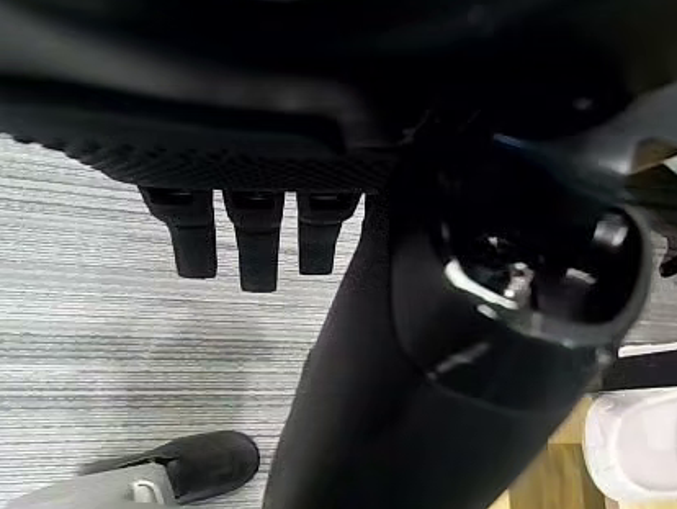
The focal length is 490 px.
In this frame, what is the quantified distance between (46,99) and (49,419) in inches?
21.42

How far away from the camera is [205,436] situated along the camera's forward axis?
49.3cm

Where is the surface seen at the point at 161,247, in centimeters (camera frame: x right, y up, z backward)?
(-20.3, 0.7, -55.3)

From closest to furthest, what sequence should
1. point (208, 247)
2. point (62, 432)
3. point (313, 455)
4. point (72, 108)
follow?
1. point (72, 108)
2. point (313, 455)
3. point (208, 247)
4. point (62, 432)

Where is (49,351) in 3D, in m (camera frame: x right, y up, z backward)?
(-0.307, -0.102, -0.501)

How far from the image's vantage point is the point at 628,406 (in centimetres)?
36.7

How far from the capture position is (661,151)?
6.5 cm

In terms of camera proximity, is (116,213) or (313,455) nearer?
(313,455)

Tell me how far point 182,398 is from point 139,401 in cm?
4.5

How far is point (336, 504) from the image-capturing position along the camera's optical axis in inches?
2.99

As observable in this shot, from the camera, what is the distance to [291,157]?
0.070m

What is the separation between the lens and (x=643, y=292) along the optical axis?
0.198 ft

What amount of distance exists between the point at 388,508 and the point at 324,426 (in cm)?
1.5

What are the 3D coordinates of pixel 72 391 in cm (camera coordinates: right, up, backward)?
(-28.2, -14.6, -50.0)

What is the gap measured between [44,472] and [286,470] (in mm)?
523

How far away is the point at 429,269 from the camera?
57 millimetres

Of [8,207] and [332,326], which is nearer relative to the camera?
[332,326]

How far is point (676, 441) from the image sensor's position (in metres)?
0.375

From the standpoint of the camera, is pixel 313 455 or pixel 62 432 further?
pixel 62 432

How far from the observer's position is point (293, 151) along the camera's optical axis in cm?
6.7

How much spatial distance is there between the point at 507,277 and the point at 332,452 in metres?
0.038

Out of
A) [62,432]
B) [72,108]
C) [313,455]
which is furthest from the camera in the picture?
[62,432]
